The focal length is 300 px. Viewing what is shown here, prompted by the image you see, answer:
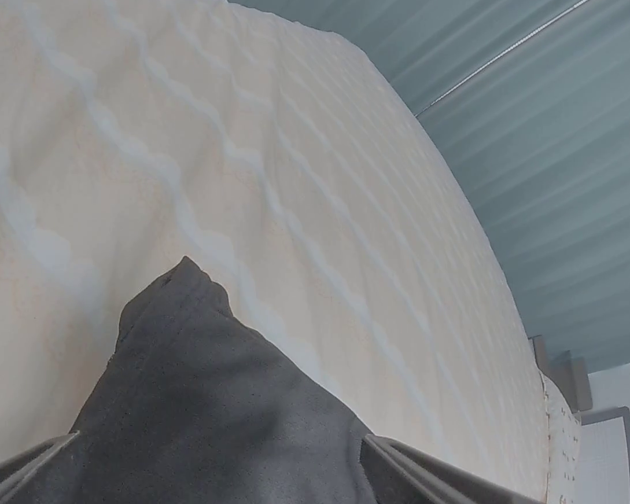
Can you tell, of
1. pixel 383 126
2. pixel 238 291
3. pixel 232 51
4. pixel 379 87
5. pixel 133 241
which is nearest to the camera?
pixel 133 241

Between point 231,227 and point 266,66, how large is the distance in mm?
252

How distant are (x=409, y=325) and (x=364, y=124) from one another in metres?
0.328

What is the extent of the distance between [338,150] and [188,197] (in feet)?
0.746

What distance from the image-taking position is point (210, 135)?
0.196 m

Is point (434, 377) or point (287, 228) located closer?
point (287, 228)

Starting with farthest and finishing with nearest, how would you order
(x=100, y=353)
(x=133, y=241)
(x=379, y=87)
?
1. (x=379, y=87)
2. (x=133, y=241)
3. (x=100, y=353)

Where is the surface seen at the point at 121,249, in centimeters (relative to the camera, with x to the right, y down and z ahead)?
(-8.5, -0.3, 11.6)

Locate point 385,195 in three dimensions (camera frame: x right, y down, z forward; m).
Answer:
(0.090, -0.071, 0.394)

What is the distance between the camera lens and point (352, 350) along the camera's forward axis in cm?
21.0

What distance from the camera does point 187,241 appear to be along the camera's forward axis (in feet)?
0.475

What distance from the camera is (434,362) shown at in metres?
0.313

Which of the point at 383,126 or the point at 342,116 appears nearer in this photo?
the point at 342,116

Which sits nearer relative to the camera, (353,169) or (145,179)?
(145,179)

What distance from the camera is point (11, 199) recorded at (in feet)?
0.277

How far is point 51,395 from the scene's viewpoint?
2.78 inches

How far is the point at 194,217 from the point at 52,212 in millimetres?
73

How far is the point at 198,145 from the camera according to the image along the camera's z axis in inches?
7.19

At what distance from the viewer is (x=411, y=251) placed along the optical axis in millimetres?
380

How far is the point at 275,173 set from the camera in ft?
0.757

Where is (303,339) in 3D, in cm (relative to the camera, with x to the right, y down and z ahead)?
(-0.6, 5.2, 17.7)

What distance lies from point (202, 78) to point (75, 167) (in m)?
0.151

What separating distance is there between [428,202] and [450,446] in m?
0.398
